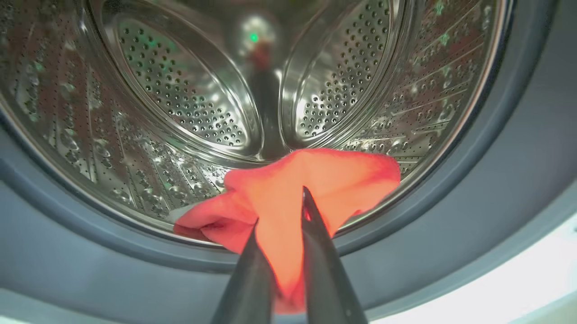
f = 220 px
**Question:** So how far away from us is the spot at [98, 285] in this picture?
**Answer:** 6.2 in

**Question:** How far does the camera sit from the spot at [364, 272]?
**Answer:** 6.9 in

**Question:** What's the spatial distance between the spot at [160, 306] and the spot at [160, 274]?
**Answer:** 1.1 in

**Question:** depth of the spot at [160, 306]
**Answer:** 6.8 in

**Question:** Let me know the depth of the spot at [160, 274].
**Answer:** 7.5 in

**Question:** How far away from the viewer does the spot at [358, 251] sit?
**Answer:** 7.4 in

